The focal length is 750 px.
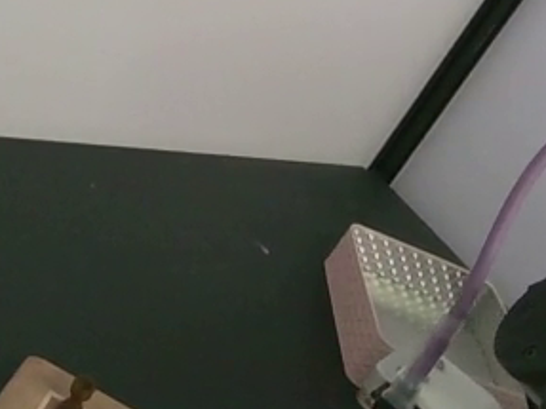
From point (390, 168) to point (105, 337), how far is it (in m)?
0.61

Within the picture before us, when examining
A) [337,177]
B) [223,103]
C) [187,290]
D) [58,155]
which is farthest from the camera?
[337,177]

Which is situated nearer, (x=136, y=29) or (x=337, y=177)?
(x=136, y=29)

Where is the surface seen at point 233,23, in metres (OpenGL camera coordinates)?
(-0.041, 0.185, -0.755)

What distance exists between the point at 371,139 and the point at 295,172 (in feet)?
0.58

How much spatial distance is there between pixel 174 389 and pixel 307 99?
1.543ft

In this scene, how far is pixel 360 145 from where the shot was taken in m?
1.03

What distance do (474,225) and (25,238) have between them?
605 millimetres

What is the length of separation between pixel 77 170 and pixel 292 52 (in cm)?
29.1

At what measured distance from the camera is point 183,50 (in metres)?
0.74

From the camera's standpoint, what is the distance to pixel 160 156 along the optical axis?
2.504 feet

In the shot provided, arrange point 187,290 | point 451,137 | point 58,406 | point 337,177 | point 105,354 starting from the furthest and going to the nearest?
1. point 451,137
2. point 337,177
3. point 187,290
4. point 105,354
5. point 58,406

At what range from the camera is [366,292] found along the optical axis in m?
0.66

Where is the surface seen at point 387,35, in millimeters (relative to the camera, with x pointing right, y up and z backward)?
(134, 202, -897)

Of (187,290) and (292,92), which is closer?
(187,290)

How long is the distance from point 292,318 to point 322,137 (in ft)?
1.21

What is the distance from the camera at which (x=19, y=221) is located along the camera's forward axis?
57.4cm

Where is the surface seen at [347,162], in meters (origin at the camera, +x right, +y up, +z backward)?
(0.099, 0.058, -1.039)

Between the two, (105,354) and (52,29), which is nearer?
(105,354)

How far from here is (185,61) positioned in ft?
2.48

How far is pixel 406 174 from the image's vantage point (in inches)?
41.35

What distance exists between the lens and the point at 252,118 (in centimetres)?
87.3

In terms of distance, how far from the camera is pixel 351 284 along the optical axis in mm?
684
